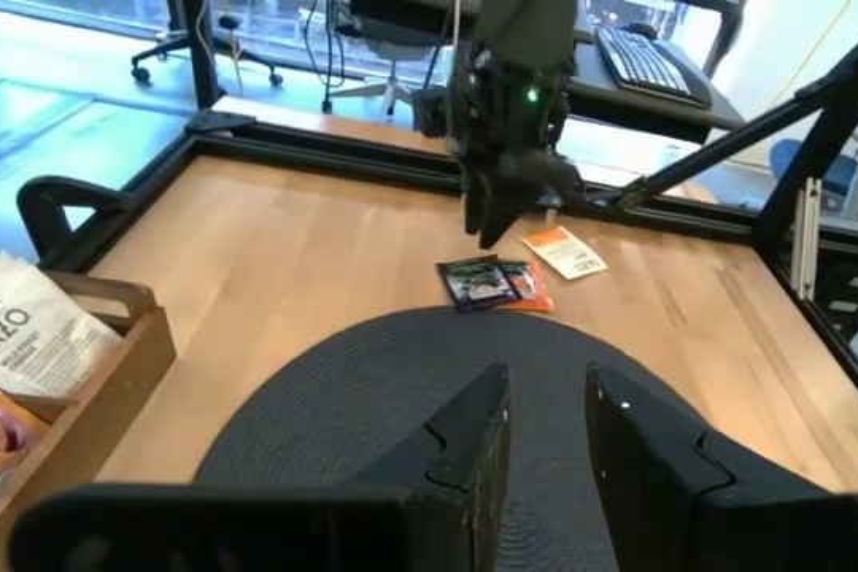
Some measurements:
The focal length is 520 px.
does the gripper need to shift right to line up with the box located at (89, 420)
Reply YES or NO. NO
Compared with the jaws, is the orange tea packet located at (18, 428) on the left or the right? Left
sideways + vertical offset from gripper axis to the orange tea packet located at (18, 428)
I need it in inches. 10.0 in to the left and 3.8 in down
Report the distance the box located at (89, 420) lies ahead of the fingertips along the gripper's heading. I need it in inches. 5.5 in
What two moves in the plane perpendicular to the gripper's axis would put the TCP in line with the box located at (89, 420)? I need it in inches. 9.3 in to the left and 4.2 in down
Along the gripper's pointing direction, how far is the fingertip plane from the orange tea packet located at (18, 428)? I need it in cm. 11.9 cm
